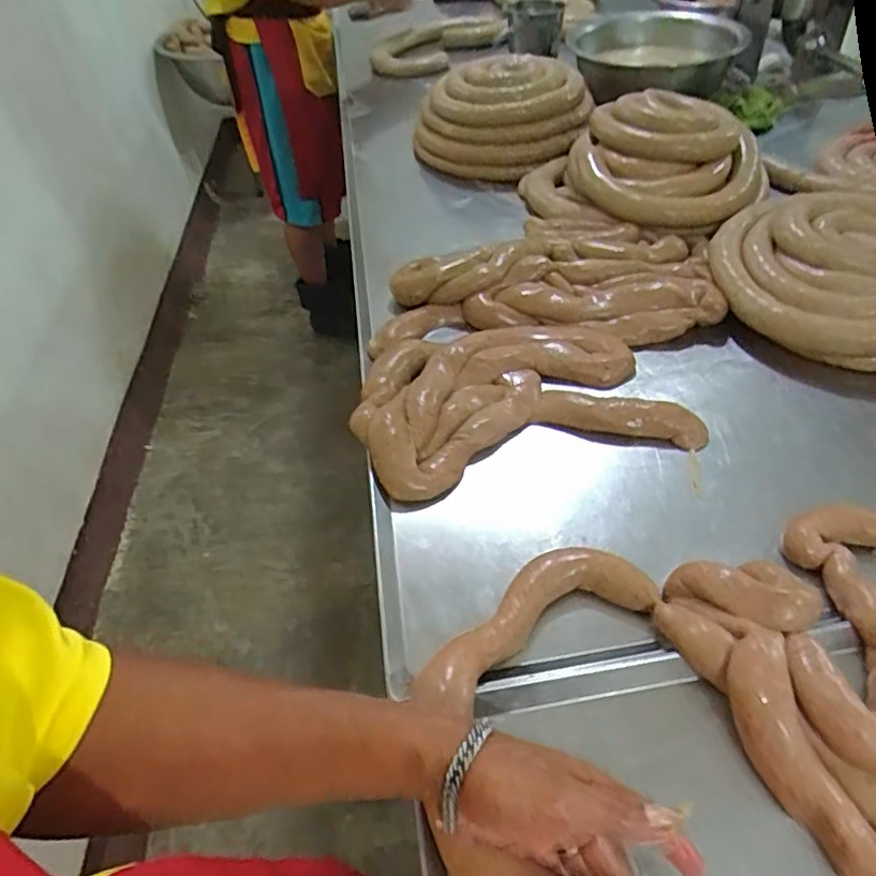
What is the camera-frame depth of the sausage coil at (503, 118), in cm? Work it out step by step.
Opposite edges: (418, 116), (589, 116)
True size across the line of sight ≈ 29.0 cm
Apparent size = 589 - 418 = 171 px
Focal length ≈ 620 px
Distance from the camera = focal length × true size / apparent size = 620 × 29.0 / 171 = 105.1 cm
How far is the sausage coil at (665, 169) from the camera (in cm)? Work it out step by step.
Opposite edges: (566, 171), (765, 172)
True size across the line of sight ≈ 28.6 cm
Apparent size = √((765 - 566)² + (172 - 171)²) = 199 px
Distance from the camera = focal length × true size / apparent size = 620 × 28.6 / 199 = 89.1 cm
